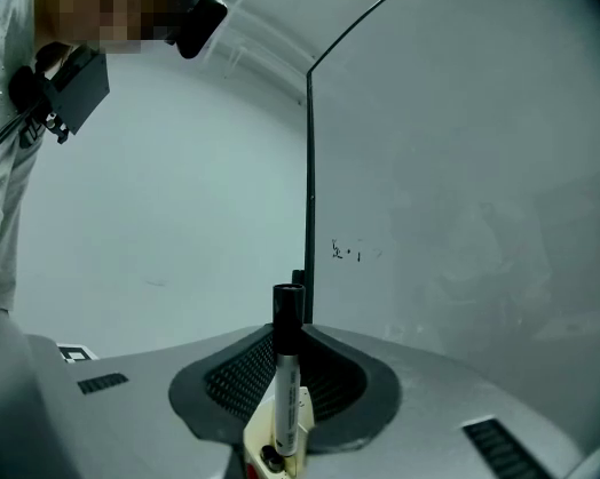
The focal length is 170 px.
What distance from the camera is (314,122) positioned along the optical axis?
34.5 centimetres

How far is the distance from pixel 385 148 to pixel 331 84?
0.275 metres

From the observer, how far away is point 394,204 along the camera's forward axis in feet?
0.579

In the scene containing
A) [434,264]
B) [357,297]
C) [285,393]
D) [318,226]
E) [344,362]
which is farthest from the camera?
[318,226]

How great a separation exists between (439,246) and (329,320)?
0.506 feet

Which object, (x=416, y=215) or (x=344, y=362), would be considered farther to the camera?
(x=416, y=215)

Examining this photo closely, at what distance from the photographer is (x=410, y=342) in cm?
13.3

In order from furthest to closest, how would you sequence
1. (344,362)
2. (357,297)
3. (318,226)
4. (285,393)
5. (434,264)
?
1. (318,226)
2. (357,297)
3. (434,264)
4. (285,393)
5. (344,362)

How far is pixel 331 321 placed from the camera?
0.212 meters

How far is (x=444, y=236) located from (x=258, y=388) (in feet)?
0.596

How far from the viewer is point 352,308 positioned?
193 millimetres

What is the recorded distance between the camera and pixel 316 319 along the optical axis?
232mm

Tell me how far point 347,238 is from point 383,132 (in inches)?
5.99

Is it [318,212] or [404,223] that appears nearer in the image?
[404,223]

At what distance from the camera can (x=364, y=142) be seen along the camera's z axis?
0.224 metres

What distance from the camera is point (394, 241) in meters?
0.170

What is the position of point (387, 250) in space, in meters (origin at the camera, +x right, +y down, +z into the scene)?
(0.093, 0.012, 0.175)

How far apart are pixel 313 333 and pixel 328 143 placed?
1.007 ft

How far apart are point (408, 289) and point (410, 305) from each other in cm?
1.5

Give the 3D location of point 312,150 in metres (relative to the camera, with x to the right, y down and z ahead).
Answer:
(0.027, -0.183, 0.332)

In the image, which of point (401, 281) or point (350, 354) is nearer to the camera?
point (350, 354)

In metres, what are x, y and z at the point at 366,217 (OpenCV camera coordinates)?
(0.081, -0.026, 0.203)

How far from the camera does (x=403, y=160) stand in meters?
0.173
